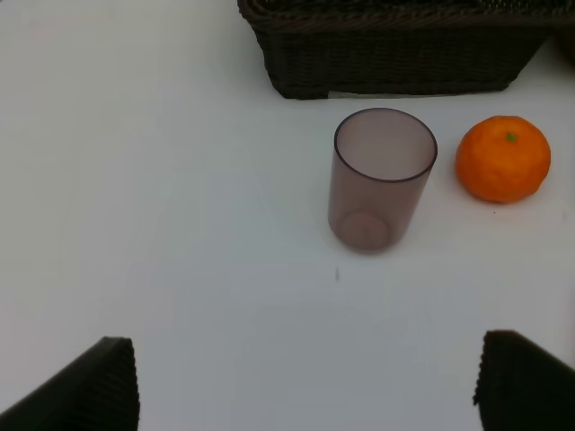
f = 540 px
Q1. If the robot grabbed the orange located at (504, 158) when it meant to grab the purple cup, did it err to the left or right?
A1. right

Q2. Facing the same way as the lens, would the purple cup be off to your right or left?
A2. right

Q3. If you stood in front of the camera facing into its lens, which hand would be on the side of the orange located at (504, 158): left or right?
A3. left

